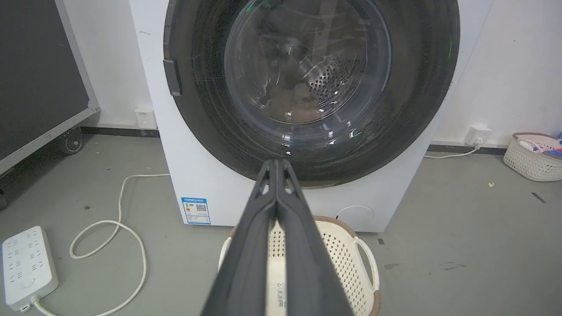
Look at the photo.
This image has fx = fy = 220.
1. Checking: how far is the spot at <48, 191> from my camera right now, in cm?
about 77 centimetres
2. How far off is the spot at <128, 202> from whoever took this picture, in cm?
about 75 centimetres
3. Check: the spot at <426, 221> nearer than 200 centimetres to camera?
yes
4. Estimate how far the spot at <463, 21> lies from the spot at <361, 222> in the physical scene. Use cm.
about 52 centimetres
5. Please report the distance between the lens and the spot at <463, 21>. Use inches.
about 14 inches
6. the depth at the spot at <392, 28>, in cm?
about 34 centimetres
